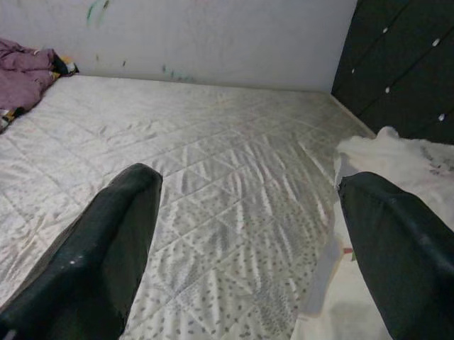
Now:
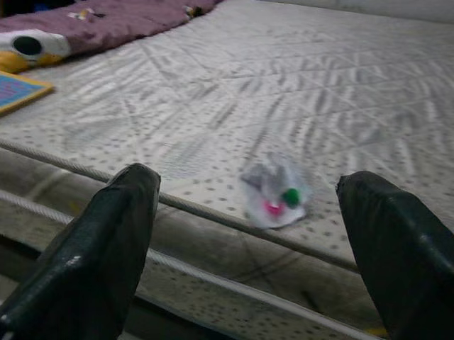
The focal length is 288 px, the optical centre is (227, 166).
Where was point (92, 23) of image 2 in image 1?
out of view
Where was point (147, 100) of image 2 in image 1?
out of view
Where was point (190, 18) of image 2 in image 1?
[9, 122]
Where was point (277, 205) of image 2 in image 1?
out of view
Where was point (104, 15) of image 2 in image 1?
out of view
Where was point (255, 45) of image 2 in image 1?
[85, 158]
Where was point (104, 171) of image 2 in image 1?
out of view
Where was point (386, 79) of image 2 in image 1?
[208, 181]
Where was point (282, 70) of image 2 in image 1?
hidden
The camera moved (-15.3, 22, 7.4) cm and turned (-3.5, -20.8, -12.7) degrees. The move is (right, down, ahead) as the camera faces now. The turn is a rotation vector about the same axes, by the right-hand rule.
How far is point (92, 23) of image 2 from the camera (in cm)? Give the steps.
Match in image 1: out of view, so can't triangulate
Estimated depth ~ 84.8 cm
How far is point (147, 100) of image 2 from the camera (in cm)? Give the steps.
Match in image 1: out of view, so can't triangulate
Estimated depth ~ 53.3 cm
